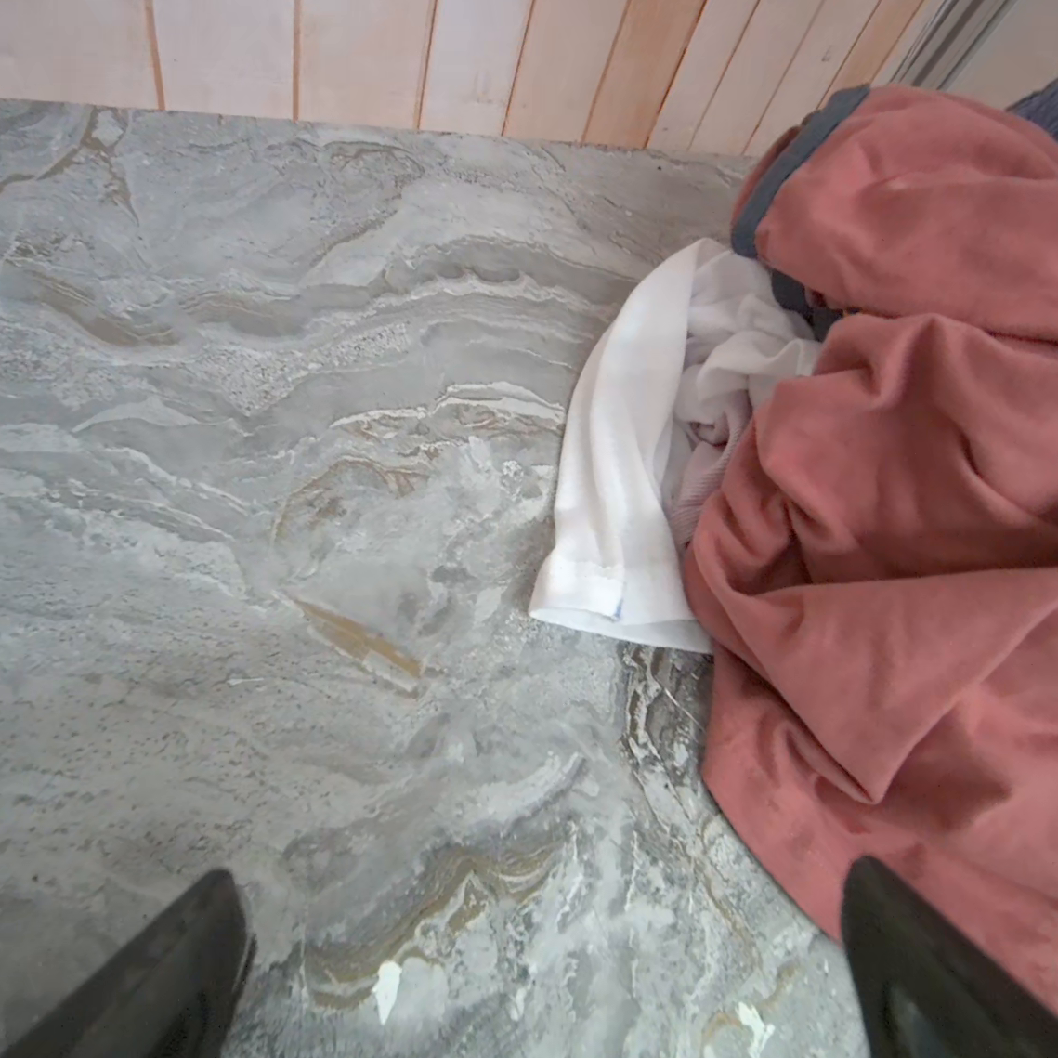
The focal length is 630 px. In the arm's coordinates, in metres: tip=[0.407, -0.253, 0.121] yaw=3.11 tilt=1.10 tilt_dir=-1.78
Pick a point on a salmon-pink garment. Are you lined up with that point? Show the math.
Salmon-pink garment: pixel (997, 507)
Going straight down, the gripper lands at: (414, 950)
Error right in the picture ≈ 0.148 m
Error up in the picture ≈ 0.103 m
Picture right, in the arm's axes = (cos(yaw), sin(yaw)) = (cos(3.11), sin(3.11)) = (-1.000, 0.032)
Picture up, in the arm's axes = (-sin(yaw), cos(yaw)) = (-0.032, -1.000)
Move = error right × picture right + error up × picture up = 0.148 × (-1.000, 0.032) + 0.103 × (-0.032, -1.000) = (-0.151, -0.098) m
Target = tip + move = (0.407, -0.253) + (-0.151, -0.098) = (0.256, -0.351) m
Distance to move = √((-0.151)² + (-0.098)²) = 0.180 m
Lined up (within 0.02 m)? 0.180 ≥ 0.02, so no
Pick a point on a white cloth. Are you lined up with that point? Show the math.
White cloth: pixel (630, 451)
Going straight down, the gripper lands at: (414, 950)
Error right in the picture ≈ 0.069 m
Error up in the picture ≈ 0.167 m
Picture right, in the arm's axes = (cos(yaw), sin(yaw)) = (cos(3.11), sin(3.11)) = (-1.000, 0.032)
Picture up, in the arm's axes = (-sin(yaw), cos(yaw)) = (-0.032, -1.000)
Move = error right × picture right + error up × picture up = 0.069 × (-1.000, 0.032) + 0.167 × (-0.032, -1.000) = (-0.074, -0.165) m
Target = tip + move = (0.407, -0.253) + (-0.074, -0.165) = (0.333, -0.418) m
Distance to move = √((-0.074)² + (-0.165)²) = 0.181 m
Lined up (within 0.02 m)? 0.181 ≥ 0.02, so no
